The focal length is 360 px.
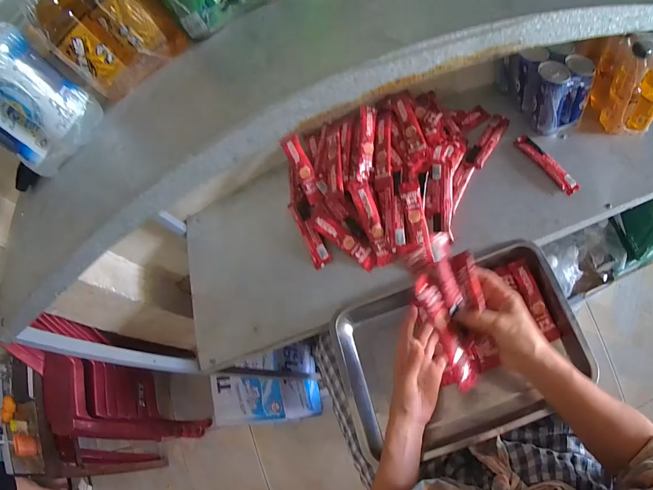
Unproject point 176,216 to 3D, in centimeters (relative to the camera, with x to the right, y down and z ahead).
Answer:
(-34.8, -7.1, 76.5)

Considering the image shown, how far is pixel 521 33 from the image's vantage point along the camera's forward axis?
158 mm

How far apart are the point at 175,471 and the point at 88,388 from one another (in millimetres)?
660

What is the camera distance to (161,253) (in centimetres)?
95.2

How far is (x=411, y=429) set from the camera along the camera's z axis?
37.5 cm

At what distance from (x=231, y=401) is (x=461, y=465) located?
2.409 feet

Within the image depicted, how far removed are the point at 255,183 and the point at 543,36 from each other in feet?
2.074

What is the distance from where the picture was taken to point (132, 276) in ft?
2.741

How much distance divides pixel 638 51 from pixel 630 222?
0.527 m

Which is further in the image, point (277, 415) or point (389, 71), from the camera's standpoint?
point (277, 415)

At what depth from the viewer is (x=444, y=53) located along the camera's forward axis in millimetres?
171

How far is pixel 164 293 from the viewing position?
0.987m

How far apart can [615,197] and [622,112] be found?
0.160 metres

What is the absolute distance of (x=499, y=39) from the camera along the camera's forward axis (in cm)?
16.2

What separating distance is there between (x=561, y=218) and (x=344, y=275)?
0.371 m

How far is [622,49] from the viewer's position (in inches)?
14.12

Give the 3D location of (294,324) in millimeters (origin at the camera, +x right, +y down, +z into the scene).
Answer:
(-56, 132, 590)

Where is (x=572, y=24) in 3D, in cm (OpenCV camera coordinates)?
(14.0, -14.4, 14.8)

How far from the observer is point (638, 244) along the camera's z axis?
0.646 metres
